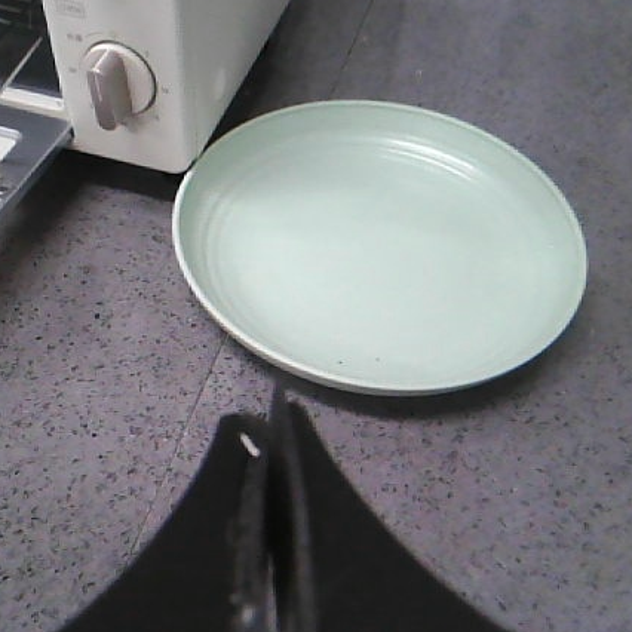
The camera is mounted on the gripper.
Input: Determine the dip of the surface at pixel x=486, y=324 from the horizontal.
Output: 14°
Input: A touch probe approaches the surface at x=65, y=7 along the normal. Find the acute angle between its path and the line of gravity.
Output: 88°
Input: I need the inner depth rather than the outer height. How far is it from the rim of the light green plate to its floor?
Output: 24 millimeters
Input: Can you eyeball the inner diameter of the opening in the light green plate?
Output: 188 millimeters
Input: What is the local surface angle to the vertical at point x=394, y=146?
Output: 63°
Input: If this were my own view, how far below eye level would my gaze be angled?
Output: 51°
